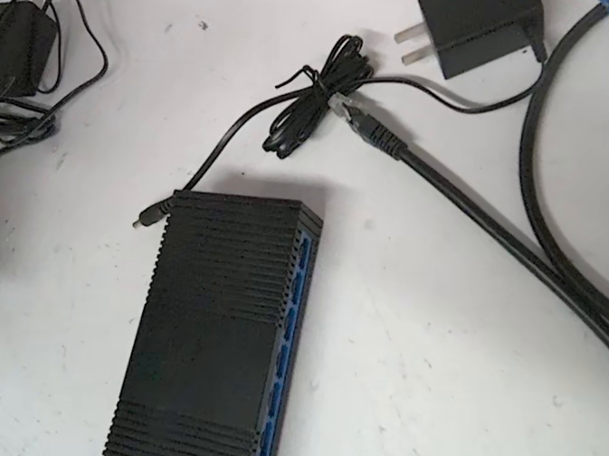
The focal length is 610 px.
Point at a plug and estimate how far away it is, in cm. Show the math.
Pixel: (481, 9)
Edge pixels: (414, 25), (542, 4)
Size in the image = √((542 − 414)² + (25 − 4)²) = 130 px
Real size ≈ 5.5 cm
Depth = focal length × real size / size in the image = 610 × 5.5 / 130 = 25.8 cm
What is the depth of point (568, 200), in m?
0.25
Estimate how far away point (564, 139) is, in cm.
26.4
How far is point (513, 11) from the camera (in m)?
0.26
